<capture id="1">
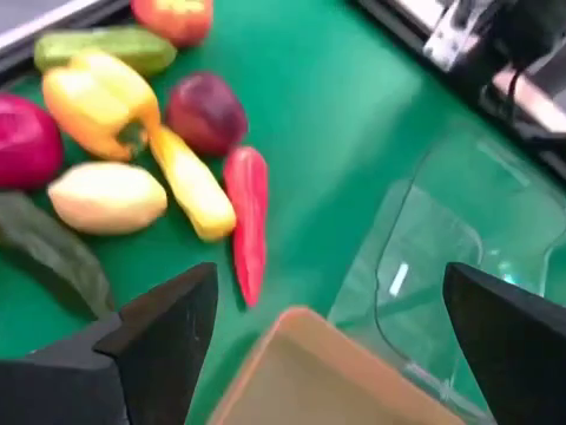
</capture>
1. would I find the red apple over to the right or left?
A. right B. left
B.
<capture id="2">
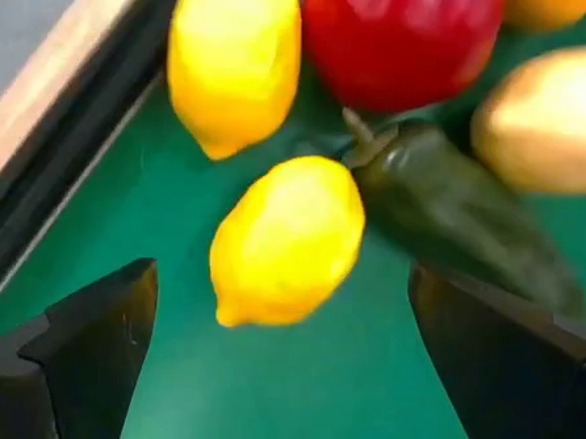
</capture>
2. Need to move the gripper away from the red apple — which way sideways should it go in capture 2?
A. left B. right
A.
